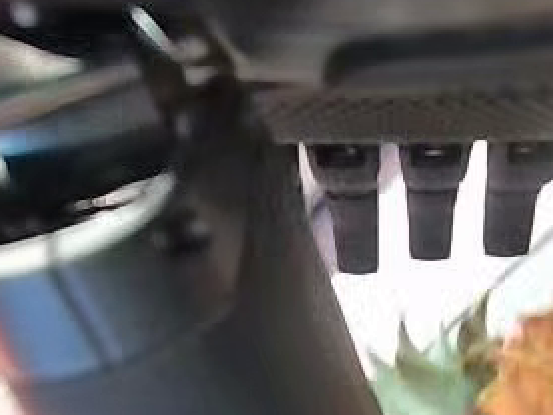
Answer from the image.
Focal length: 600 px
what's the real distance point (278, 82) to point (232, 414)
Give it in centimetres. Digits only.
3.3

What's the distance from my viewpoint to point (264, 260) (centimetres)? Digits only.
5.8

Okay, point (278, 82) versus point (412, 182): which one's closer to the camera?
point (278, 82)

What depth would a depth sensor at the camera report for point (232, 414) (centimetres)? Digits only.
5.6

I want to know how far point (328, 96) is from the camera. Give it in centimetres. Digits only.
6.6

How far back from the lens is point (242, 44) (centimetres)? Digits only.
5.8

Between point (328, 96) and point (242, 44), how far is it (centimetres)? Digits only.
1.2

